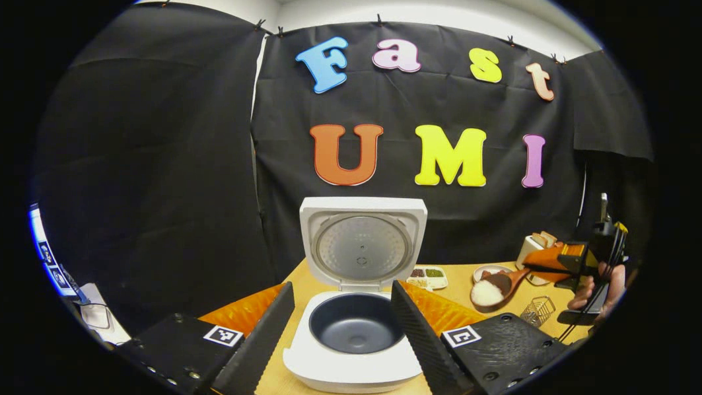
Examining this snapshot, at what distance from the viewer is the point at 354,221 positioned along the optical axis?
0.358 m

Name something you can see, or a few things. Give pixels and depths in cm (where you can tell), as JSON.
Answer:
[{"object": "worktop", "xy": [458, 284], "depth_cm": 59.1}, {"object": "spoon", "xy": [498, 285]}, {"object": "cooker", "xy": [353, 343], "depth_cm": 33.8}]

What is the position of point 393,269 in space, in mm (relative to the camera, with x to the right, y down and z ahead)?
(87, 167, 401)

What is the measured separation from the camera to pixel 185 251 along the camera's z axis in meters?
0.564

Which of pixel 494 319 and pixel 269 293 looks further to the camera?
pixel 269 293

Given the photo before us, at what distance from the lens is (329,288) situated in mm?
615

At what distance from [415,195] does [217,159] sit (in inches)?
32.21

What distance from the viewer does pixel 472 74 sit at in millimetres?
683

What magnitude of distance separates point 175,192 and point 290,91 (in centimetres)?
68.7

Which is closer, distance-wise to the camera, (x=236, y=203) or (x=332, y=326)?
(x=332, y=326)

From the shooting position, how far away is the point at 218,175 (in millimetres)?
702

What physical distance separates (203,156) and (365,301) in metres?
0.752

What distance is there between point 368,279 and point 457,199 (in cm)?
60.9

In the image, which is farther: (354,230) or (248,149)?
(248,149)

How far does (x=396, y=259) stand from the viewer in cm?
39.0

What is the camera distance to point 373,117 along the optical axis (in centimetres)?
81.3

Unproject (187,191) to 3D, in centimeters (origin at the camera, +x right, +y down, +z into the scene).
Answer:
(-57.5, -2.0, 58.1)

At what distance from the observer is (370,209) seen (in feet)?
1.112
